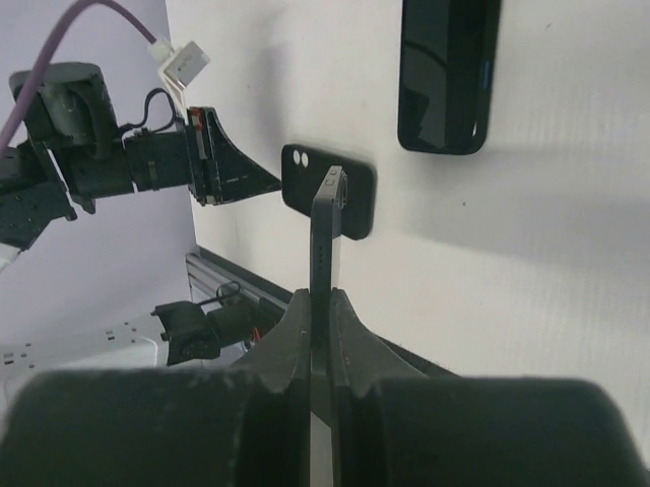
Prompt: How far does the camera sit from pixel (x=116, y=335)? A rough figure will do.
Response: Its depth is about 51 cm.

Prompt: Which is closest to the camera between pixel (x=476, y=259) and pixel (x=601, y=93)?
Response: Pixel (x=601, y=93) is nearer.

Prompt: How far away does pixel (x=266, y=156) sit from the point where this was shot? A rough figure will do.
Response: Around 52 cm.

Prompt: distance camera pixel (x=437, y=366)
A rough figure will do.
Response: Somewhere near 35 cm.

